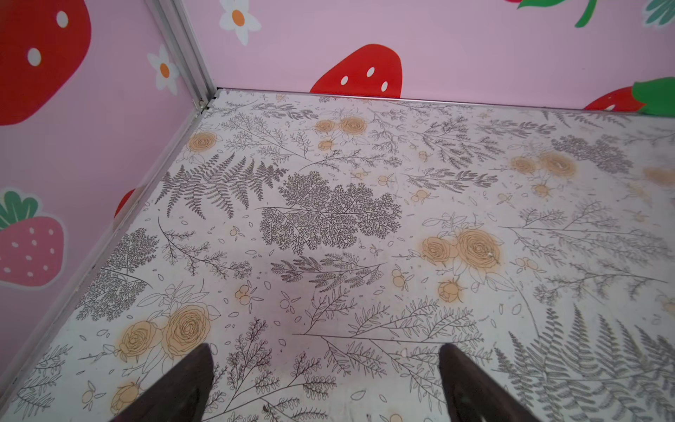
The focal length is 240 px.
The camera is separated from point (237, 347) by 20 cm.
Depth comparison of point (460, 306) and point (411, 189): the farther is point (411, 189).
In camera coordinates, point (445, 263) has a depth of 23 cm.
In camera coordinates, point (596, 213) has a depth of 25 cm.
The distance between the lens and point (361, 341) is 19 cm.
A straight line from point (460, 306) to point (598, 113) would be 38 cm long.
The direct distance between point (596, 213) and point (445, 263) works out to 18 cm.
